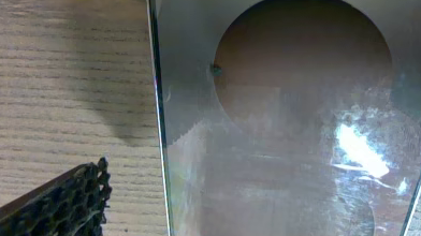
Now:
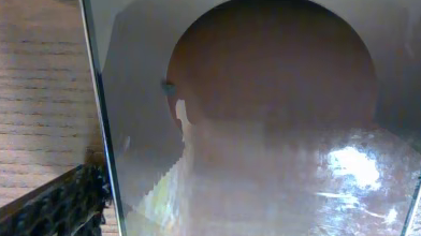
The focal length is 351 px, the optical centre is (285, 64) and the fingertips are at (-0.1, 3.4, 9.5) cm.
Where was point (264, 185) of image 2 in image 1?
[291, 155]
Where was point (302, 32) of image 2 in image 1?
[329, 25]
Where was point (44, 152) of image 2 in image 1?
[102, 125]
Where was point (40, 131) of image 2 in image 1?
[100, 106]
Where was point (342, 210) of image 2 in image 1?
[358, 181]
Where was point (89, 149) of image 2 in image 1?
[139, 123]
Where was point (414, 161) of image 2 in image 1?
out of view
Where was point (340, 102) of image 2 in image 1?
[360, 86]
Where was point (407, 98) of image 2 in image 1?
[418, 84]
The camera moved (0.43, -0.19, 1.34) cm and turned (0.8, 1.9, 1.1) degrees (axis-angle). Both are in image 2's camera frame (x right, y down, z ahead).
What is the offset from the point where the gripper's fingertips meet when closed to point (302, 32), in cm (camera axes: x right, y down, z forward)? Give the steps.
In image 1: (329, 25)
Lens distortion: small
With the camera's turn undone = (329, 25) rotated by (-0.8, -1.9, -1.1) degrees = (316, 29)
Disparity in x = 316 - 302 = 14 px
Pixels from centre = 316 - 285 = 31 px
Depth = (focal length * move right - pixels from centre * move ahead) / disparity = (351 * 0.43 - 31 * 1.34) / 14 = (150.93 - 41.54) / 14 = 109.39 / 14 = 7.8 cm
Right of the camera = (x - centre x) * depth / focal length = (302 - 285) * 7.8 / 351 = 0.4 cm
Down from the camera = (y - centre y) * depth / focal length = (32 - 64) * 7.8 / 351 = -0.7 cm
From the fingertips = (right, down, depth) - fingertips = (0.4, -0.7, 7.8) - (-0.1, 3.4, 9.5) = (0.5, -4.1, -1.7) cm
Would closing now pinch that exact spot? no
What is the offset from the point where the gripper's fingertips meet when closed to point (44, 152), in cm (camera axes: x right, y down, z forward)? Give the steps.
In image 1: (102, 125)
Lens distortion: small
With the camera's turn undone = (102, 125) rotated by (-0.8, -1.9, -1.1) degrees = (88, 135)
Disparity in x = 88 - 44 = 44 px
Pixels from centre = 88 - 285 = -197 px
Depth = (focal length * move right - pixels from centre * move ahead) / disparity = (351 * 0.43 - (-197) * 1.34) / 44 = (150.93 - (-263.98)) / 44 = 414.91 / 44 = 9.4 cm
Right of the camera = (x - centre x) * depth / focal length = (44 - 285) * 9.4 / 351 = -6.5 cm
Down from the camera = (y - centre y) * depth / focal length = (152 - 64) * 9.4 / 351 = 2.4 cm
From the fingertips = (right, down, depth) - fingertips = (-6.5, 2.4, 9.4) - (-0.1, 3.4, 9.5) = (-6.4, -1.0, -0.1) cm
Would closing now pinch that exact spot? no
